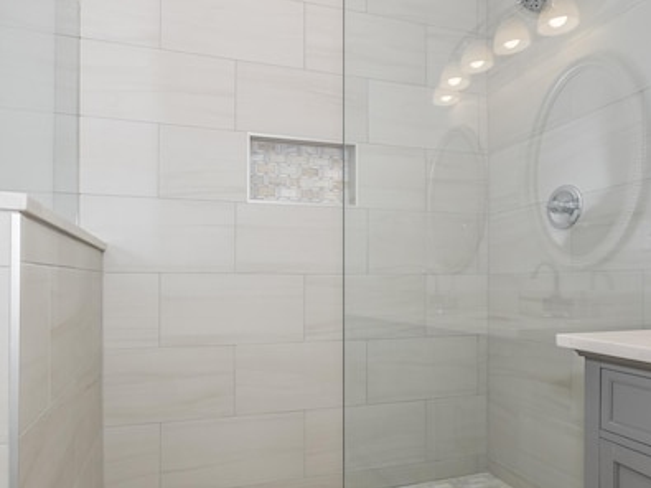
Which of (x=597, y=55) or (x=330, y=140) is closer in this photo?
(x=597, y=55)

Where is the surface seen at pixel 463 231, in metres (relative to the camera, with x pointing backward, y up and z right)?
(-1.41, 0.03, 0.41)

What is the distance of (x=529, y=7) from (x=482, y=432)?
132 cm

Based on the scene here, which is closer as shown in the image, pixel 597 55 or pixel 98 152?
pixel 597 55

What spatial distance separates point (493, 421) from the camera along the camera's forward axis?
139 centimetres

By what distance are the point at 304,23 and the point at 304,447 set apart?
1.99 meters

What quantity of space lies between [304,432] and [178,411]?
58 cm

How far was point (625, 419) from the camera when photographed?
1.16 meters

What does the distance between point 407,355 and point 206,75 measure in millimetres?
1545

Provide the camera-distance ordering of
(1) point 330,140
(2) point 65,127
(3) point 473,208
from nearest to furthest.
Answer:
(3) point 473,208
(2) point 65,127
(1) point 330,140

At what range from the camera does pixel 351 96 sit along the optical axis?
4.98ft

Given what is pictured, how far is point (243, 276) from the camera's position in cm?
217

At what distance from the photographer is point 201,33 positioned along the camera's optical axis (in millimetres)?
2199

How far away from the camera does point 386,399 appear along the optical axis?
4.45 feet

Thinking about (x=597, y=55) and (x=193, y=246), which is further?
(x=193, y=246)

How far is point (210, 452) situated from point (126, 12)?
1.92 metres

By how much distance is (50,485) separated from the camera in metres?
1.09

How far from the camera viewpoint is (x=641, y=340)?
1195 millimetres

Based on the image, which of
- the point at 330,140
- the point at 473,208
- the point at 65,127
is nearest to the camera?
the point at 473,208

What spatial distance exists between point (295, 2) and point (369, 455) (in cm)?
201

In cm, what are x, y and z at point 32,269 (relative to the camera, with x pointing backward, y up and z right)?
(-99, -6, -60)

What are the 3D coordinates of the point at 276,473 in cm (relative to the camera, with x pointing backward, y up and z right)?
(-213, -107, -23)

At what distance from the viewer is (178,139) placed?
214cm
